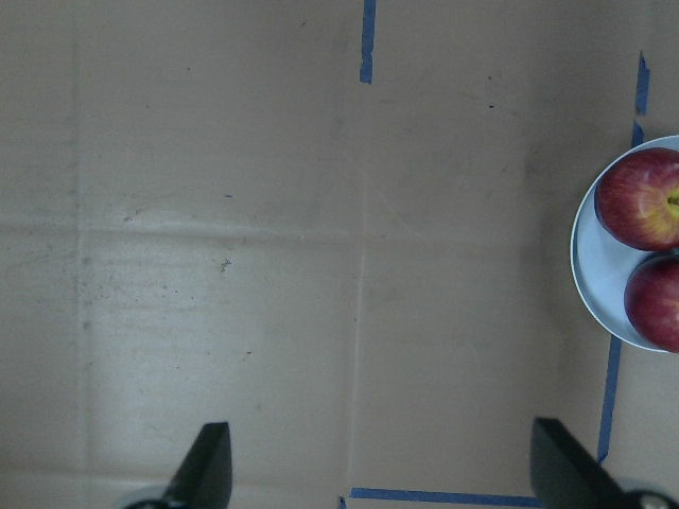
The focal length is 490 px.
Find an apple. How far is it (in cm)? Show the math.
Position in the image: (638, 191)
Endpoints: (637, 152), (637, 248)
Span in pixels = 248 - 152 = 96 px
Real span ≈ 7.3 cm
Depth = focal length × real span / span in pixels = 490 × 7.3 / 96 = 37.3 cm
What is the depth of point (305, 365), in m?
0.442
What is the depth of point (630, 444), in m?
0.444
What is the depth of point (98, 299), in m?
0.439
